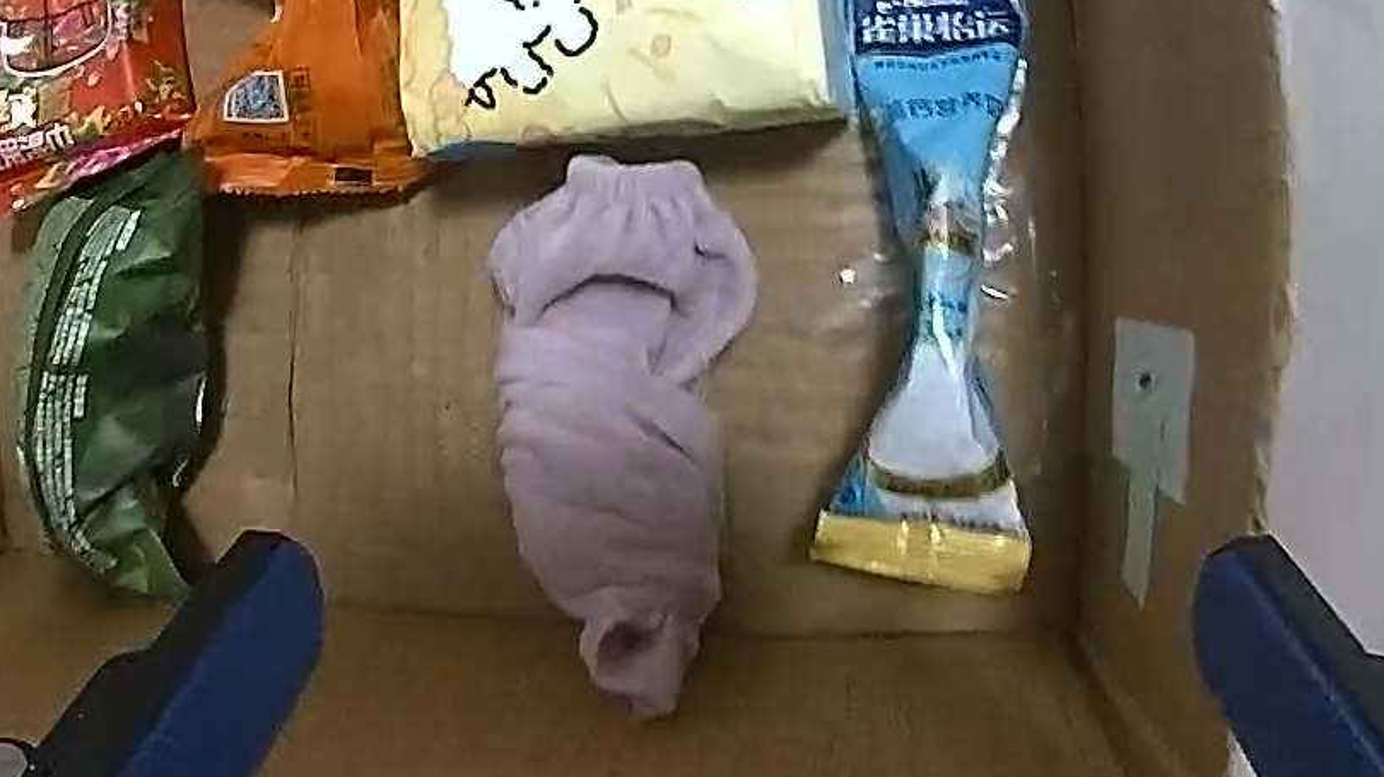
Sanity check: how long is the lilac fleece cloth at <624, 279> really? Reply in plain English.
The maximum extent of the lilac fleece cloth at <624, 279> is roughly 10.6 centimeters.
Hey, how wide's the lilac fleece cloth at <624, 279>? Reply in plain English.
Edge to edge, the lilac fleece cloth at <624, 279> spans 4.7 centimeters.
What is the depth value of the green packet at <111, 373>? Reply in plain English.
The green packet at <111, 373> lies at roughly 22.3 centimeters from the camera.
